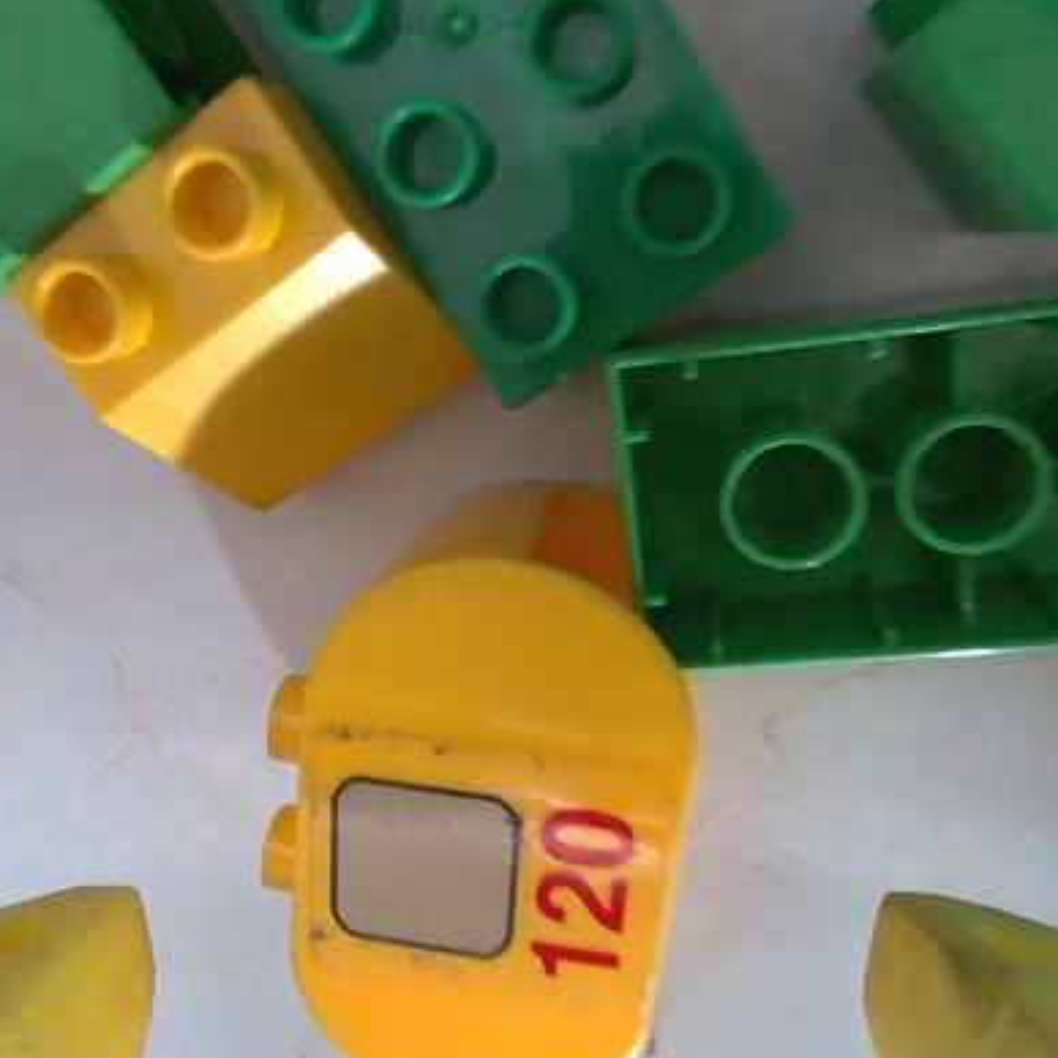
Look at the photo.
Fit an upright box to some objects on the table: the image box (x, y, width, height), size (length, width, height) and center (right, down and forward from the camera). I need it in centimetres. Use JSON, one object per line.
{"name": "yellow toy block", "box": [11, 79, 461, 431], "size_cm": [3.2, 3.1, 3.4], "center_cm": [-2.5, -2.2, 10.8]}

